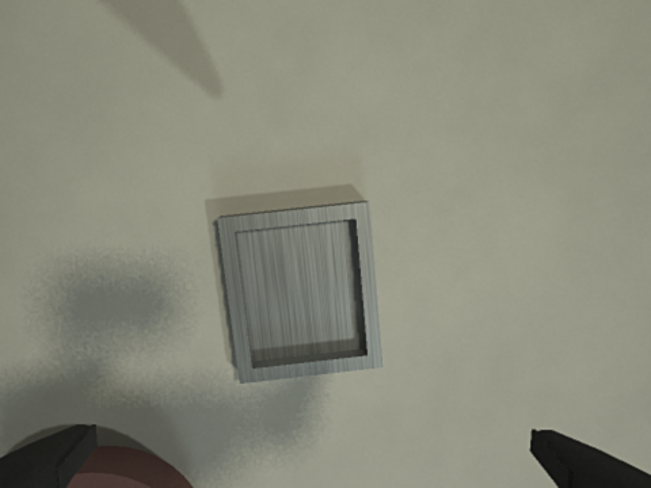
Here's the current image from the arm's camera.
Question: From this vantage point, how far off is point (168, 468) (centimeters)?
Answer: 26.0 centimetres

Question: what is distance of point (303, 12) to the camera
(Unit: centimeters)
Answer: 23.1 centimetres

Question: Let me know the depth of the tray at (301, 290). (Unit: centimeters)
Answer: 25.1 centimetres

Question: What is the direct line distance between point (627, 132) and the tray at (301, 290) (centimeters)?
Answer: 19.6 centimetres

